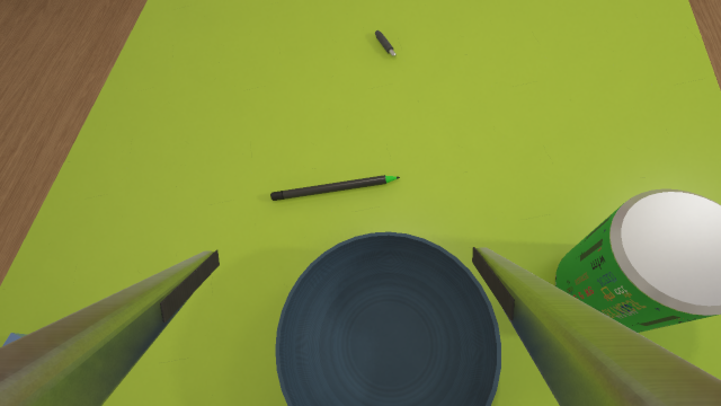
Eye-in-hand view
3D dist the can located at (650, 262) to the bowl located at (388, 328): 18.8 cm.
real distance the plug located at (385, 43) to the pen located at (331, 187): 19.9 cm.
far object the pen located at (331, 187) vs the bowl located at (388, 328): The pen.
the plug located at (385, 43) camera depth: 44.7 cm.
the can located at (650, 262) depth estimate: 20.6 cm.
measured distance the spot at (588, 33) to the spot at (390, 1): 24.0 cm.
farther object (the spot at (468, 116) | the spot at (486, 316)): The spot at (468, 116).
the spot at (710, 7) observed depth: 128.6 cm.
